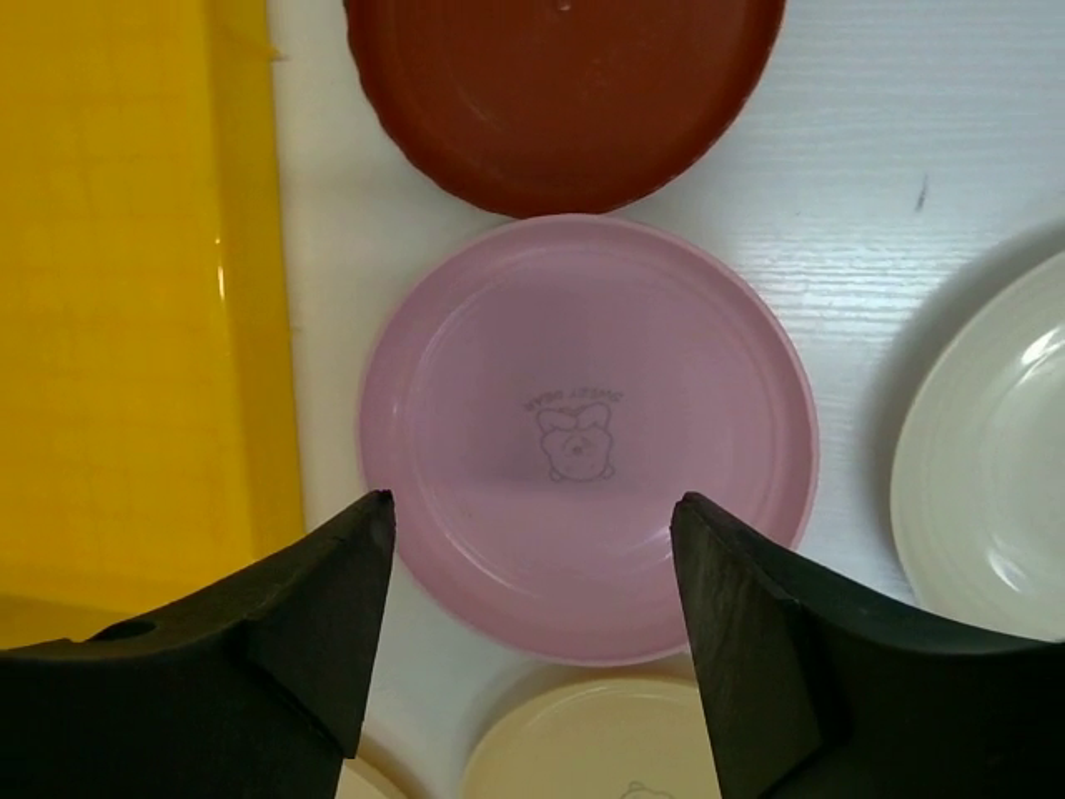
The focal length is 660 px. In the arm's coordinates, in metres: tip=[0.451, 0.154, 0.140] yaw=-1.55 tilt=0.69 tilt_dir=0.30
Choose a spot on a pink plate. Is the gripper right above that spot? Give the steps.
Pink plate: at (583, 373)
Going straight down, the gripper lands at: (611, 392)
Error right in the image: about -0.013 m
Error up in the image: about 0.008 m
Image right, in the arm's axes = (cos(yaw), sin(yaw)) = (cos(-1.55), sin(-1.55)) = (0.021, -1.000)
Image up, in the arm's axes = (-sin(yaw), cos(yaw)) = (1.000, 0.021)
Move = error right * image right + error up * image up = -0.013 * (0.021, -1.000) + 0.008 * (1.000, 0.021) = (0.008, 0.013) m
Target = tip + move = (0.451, 0.154) + (0.008, 0.013) = (0.459, 0.167) m
Distance to move = sqrt(0.008^2 + 0.013^2) = 0.015 m
Lined up (within 0.02 m)? 0.015 < 0.02, so yes
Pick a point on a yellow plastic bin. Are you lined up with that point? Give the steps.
Yellow plastic bin: at (150, 465)
Going straight down, the gripper lands at: (611, 392)
Error right in the image: about -0.249 m
Error up in the image: about -0.048 m
Image right, in the arm's axes = (cos(yaw), sin(yaw)) = (cos(-1.55), sin(-1.55)) = (0.021, -1.000)
Image up, in the arm's axes = (-sin(yaw), cos(yaw)) = (1.000, 0.021)
Move = error right * image right + error up * image up = -0.249 * (0.021, -1.000) + (-0.048) * (1.000, 0.021) = (-0.053, 0.248) m
Target = tip + move = (0.451, 0.154) + (-0.053, 0.248) = (0.398, 0.402) m
Distance to move = sqrt((-0.053)^2 + 0.248^2) = 0.254 m
Lined up (within 0.02 m)? 0.254 >= 0.02, so no
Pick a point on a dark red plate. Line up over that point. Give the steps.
Dark red plate: at (538, 107)
Going straight down, the gripper lands at: (611, 392)
Error right in the image: about -0.031 m
Error up in the image: about 0.120 m
Image right, in the arm's axes = (cos(yaw), sin(yaw)) = (cos(-1.55), sin(-1.55)) = (0.021, -1.000)
Image up, in the arm's axes = (-sin(yaw), cos(yaw)) = (1.000, 0.021)
Move = error right * image right + error up * image up = -0.031 * (0.021, -1.000) + 0.120 * (1.000, 0.021) = (0.119, 0.034) m
Target = tip + move = (0.451, 0.154) + (0.119, 0.034) = (0.570, 0.188) m
Distance to move = sqrt(0.119^2 + 0.034^2) = 0.124 m
Lined up before moving (within 0.02 m)? 0.124 >= 0.02, so no
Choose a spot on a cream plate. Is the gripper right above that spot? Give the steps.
Cream plate: at (977, 486)
Going straight down, the gripper lands at: (611, 392)
Error right in the image: about 0.151 m
Error up in the image: about -0.034 m
Image right, in the arm's axes = (cos(yaw), sin(yaw)) = (cos(-1.55), sin(-1.55)) = (0.021, -1.000)
Image up, in the arm's axes = (-sin(yaw), cos(yaw)) = (1.000, 0.021)
Move = error right * image right + error up * image up = 0.151 * (0.021, -1.000) + (-0.034) * (1.000, 0.021) = (-0.031, -0.152) m
Target = tip + move = (0.451, 0.154) + (-0.031, -0.152) = (0.420, 0.002) m
Distance to move = sqrt((-0.031)^2 + (-0.152)^2) = 0.155 m
Lined up (within 0.02 m)? 0.155 >= 0.02, so no
